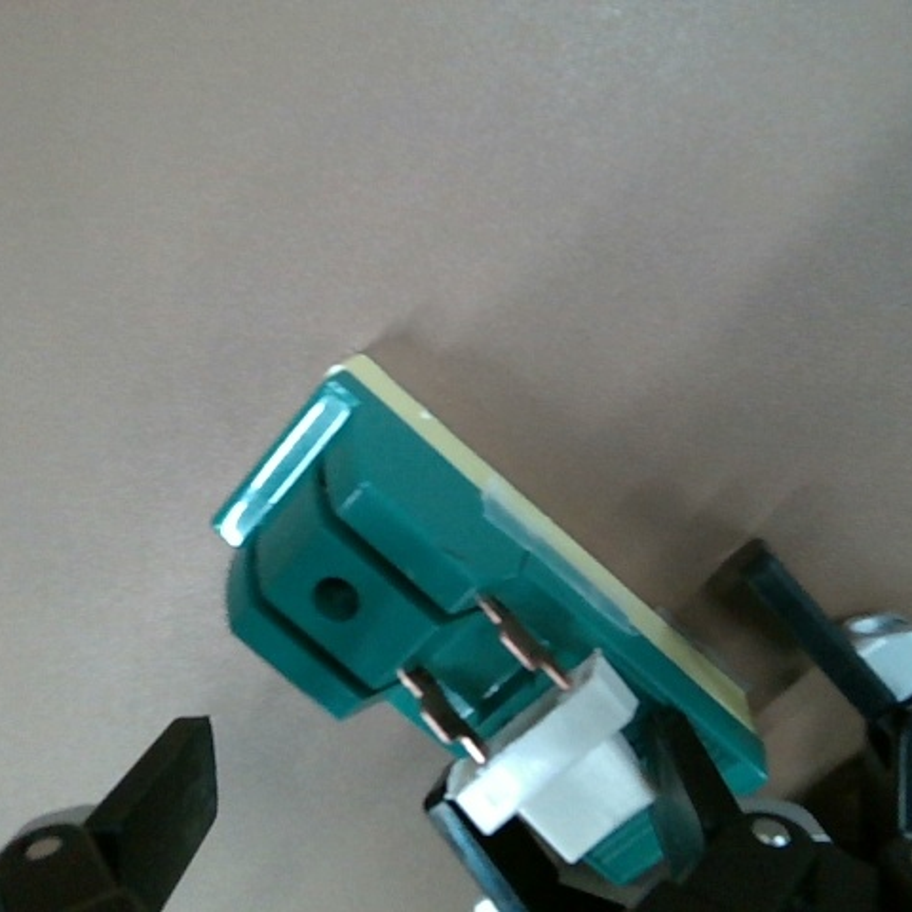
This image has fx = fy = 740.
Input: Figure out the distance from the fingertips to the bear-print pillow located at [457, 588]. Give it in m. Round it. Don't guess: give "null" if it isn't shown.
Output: null
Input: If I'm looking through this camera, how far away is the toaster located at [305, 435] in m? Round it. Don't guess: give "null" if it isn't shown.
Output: null
Input: To aim straight at the green block located at [382, 551], how far up or down in the gripper's own frame should the gripper travel in m? Round it. Don't guess: give "null" if it isn't shown.
Output: Target offset 0.05 m up.
